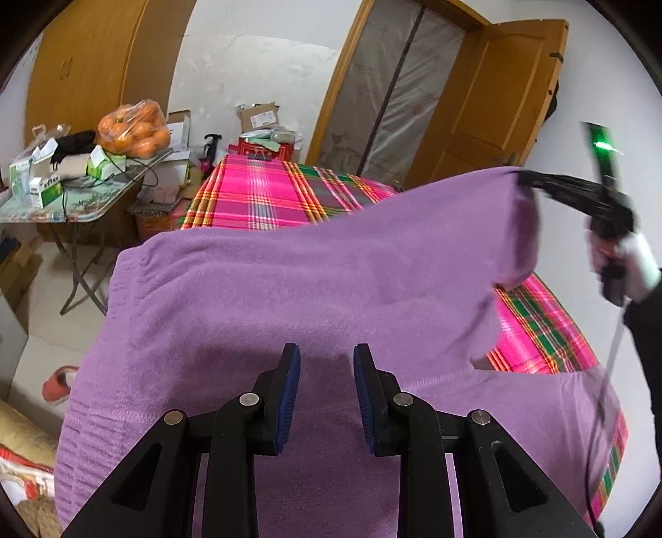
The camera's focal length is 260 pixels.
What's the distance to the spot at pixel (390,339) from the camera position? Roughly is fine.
17 centimetres
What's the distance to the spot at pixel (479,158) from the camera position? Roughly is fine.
105 centimetres
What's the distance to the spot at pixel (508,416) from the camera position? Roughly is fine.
15 centimetres
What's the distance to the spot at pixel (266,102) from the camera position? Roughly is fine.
115 centimetres
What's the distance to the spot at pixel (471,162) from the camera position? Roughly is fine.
112 centimetres
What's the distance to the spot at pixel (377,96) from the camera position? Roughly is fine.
140 centimetres
